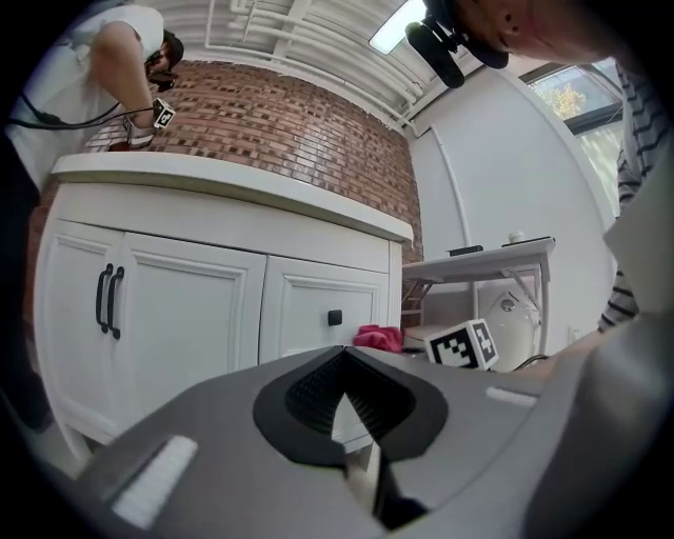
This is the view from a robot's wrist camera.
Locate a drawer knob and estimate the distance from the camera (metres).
<333, 317>, 0.305 m
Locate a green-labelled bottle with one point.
This photo doesn't show any green-labelled bottle.
